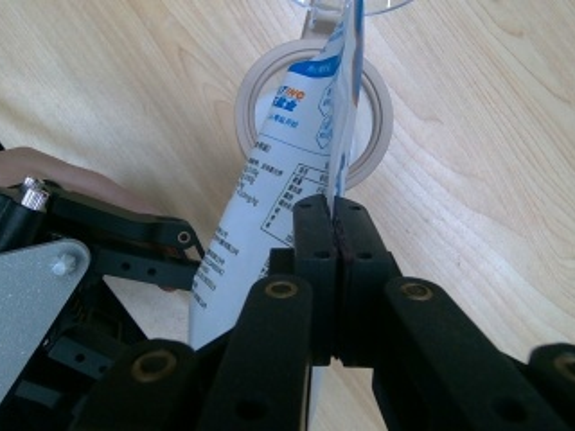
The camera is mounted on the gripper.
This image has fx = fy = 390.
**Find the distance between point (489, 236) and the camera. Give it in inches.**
11.6 inches

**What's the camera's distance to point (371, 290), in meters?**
0.080 meters

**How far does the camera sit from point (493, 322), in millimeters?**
293 millimeters

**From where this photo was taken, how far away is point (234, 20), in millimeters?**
283 millimeters

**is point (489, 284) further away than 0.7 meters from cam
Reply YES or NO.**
NO

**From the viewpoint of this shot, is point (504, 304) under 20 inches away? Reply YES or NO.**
YES

